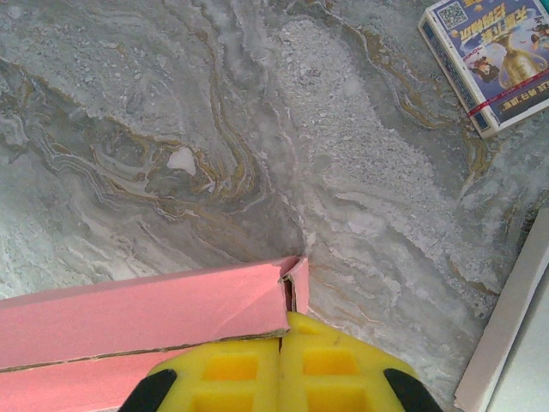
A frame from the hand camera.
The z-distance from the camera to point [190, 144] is 24 cm.
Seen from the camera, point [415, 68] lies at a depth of 22 cm.
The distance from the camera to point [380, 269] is 22 cm.
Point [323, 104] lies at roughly 23 cm from the camera.
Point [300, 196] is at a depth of 23 cm.
